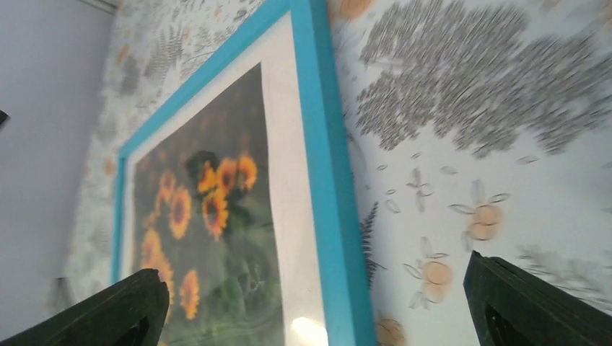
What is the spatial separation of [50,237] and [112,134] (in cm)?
40.8

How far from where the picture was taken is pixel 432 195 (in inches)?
6.24

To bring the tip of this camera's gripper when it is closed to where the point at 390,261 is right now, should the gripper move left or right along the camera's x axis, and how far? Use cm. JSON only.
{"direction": "right", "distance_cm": 4.4}

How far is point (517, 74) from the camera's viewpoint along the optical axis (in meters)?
0.138

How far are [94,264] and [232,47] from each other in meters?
0.556

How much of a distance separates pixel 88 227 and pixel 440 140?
0.763 m

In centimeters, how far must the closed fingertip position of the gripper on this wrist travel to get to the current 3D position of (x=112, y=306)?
5.3

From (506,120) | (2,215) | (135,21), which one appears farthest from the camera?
(2,215)

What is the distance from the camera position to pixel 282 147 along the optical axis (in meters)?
0.229

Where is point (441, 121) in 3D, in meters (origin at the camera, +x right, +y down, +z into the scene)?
(0.070, -0.028, 0.160)

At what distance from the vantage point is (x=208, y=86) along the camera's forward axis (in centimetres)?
32.4

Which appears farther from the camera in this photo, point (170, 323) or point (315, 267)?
point (170, 323)

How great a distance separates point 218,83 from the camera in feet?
1.013

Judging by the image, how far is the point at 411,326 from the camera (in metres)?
0.158

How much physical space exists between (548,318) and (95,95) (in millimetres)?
978

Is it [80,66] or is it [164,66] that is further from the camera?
[80,66]

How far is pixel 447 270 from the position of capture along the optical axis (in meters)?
0.149

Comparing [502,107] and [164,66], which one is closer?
[502,107]

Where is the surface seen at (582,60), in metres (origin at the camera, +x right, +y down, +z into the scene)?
(0.110, -0.046, 0.123)

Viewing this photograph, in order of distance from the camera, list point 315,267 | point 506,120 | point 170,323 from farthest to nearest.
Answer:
point 170,323, point 315,267, point 506,120

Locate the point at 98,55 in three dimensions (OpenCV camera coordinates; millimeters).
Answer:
(-534, -308, 783)

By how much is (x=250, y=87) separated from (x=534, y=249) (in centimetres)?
22.6

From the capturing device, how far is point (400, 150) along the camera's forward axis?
17.4cm

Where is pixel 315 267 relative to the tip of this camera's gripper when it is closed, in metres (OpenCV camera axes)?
(0.003, 0.024, 0.101)

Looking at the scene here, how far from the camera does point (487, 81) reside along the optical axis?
0.147 meters

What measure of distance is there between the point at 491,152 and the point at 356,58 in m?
0.106

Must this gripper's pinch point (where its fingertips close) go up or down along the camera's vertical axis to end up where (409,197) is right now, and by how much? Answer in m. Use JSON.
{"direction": "up", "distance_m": 0.022}
